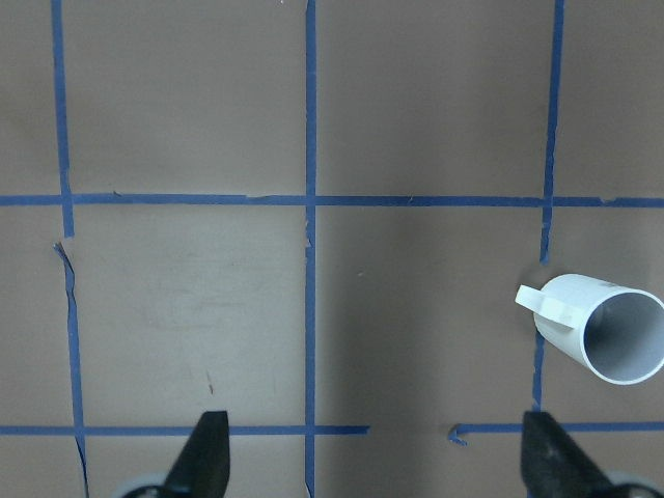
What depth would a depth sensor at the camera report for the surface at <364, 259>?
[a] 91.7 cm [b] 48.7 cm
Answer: b
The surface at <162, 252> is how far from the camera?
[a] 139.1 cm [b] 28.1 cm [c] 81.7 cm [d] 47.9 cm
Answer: d
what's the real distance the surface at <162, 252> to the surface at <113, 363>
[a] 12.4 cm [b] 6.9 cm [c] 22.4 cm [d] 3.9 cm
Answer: a
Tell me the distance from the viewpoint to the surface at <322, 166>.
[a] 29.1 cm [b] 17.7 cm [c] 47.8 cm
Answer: c
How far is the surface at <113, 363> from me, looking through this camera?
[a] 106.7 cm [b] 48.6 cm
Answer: b
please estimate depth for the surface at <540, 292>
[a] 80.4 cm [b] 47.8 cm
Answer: b
